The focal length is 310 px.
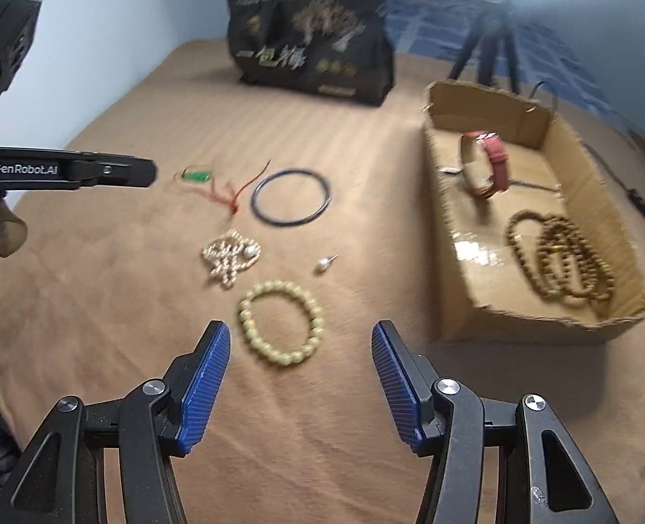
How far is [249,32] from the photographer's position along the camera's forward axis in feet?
1.090

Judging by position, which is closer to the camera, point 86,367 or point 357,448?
point 357,448

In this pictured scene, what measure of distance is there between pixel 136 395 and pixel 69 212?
353mm

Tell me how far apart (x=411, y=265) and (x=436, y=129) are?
0.597ft

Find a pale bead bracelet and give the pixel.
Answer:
(281, 323)

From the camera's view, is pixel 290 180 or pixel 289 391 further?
pixel 290 180

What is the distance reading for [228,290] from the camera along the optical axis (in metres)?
0.224

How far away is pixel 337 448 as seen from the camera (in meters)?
0.165

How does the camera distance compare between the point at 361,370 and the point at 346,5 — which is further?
the point at 346,5

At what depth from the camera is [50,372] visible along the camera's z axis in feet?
0.610

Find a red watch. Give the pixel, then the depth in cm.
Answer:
(489, 159), 21.1 cm

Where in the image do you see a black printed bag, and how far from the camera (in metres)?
[312,48], 0.320 metres

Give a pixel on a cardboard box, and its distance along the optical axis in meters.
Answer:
(464,310), 0.153 meters

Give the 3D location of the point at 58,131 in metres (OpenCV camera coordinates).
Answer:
(-0.451, -0.220, 0.353)

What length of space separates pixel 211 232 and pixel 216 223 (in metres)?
0.010

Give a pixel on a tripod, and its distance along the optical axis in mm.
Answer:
[489, 38], 236 mm

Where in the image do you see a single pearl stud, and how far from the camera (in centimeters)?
[324,265], 22.8 centimeters

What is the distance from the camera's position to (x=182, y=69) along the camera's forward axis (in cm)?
46.2

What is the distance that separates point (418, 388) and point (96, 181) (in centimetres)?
18.2

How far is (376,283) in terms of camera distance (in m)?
0.221

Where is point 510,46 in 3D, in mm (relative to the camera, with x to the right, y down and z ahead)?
(230, -248, 250)

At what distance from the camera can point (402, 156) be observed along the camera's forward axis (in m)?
0.292

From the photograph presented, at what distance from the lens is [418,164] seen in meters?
0.285
